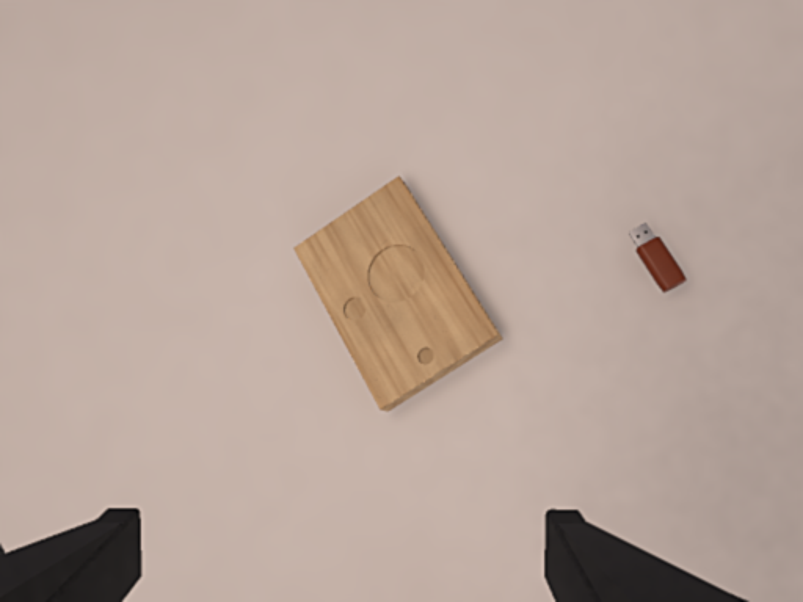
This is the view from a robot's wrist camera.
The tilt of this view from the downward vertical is 22 deg.
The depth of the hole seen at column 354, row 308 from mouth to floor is 3 millimeters.
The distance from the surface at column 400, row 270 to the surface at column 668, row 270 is 170 millimeters.
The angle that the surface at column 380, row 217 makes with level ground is 0 deg.
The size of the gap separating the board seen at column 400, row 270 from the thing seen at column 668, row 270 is 99 millimeters.
